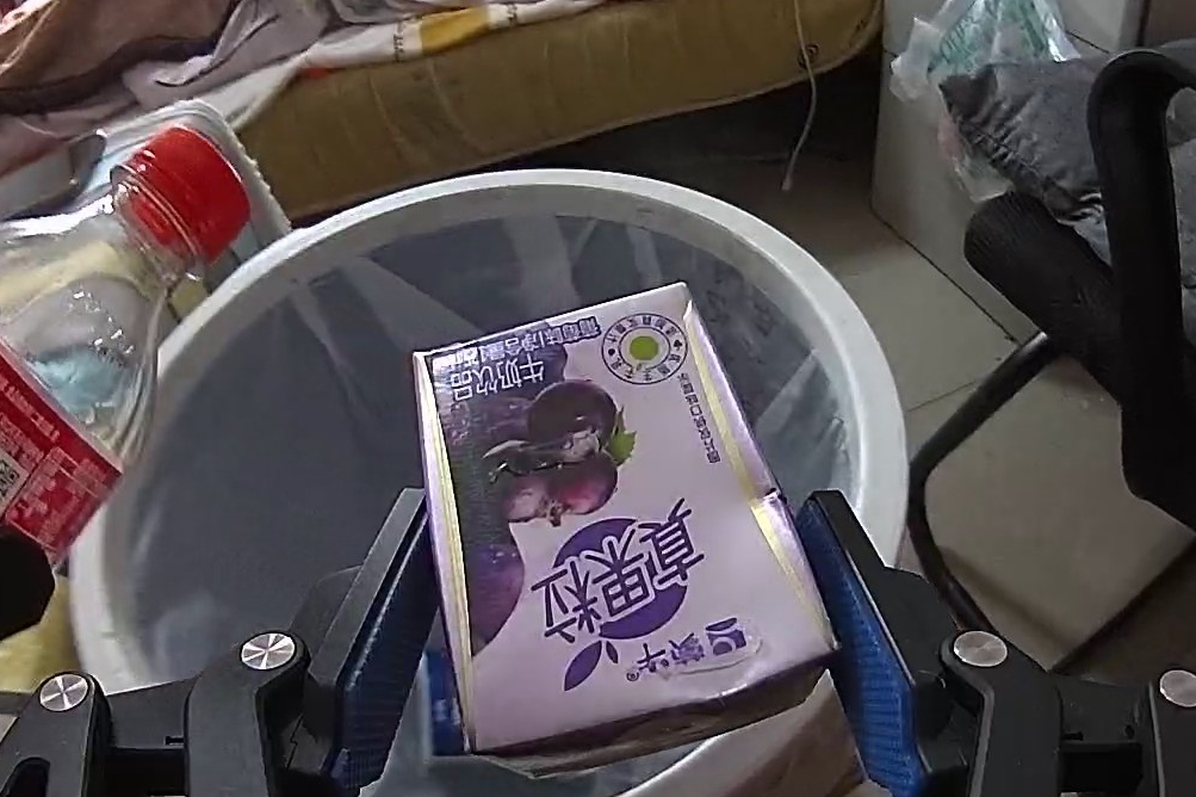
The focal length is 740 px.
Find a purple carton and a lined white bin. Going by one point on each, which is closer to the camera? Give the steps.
Purple carton: pixel (623, 523), depth ~ 9.9 cm
Lined white bin: pixel (873, 371), depth ~ 18.0 cm
Depths: 9.9 < 18.0
Closer to the camera: purple carton
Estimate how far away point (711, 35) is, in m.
0.82
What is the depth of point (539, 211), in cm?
27.2
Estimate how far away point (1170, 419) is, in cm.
27.7
